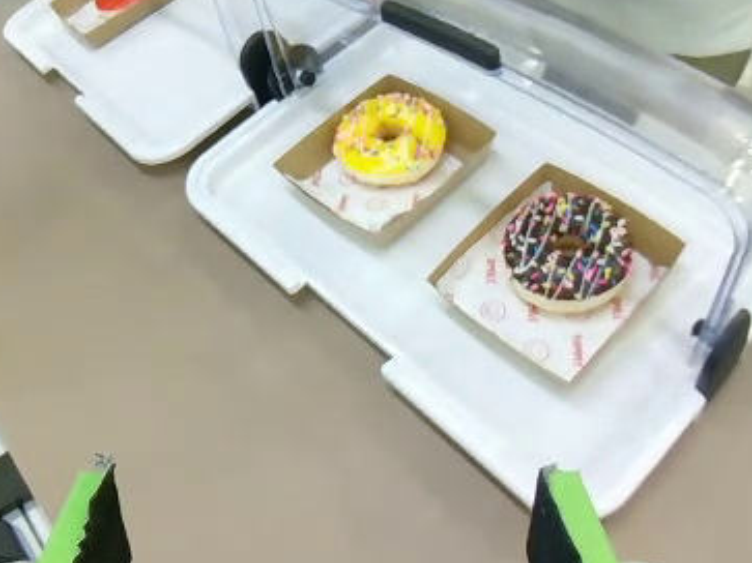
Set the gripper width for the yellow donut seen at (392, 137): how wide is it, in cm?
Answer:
About 9 cm.
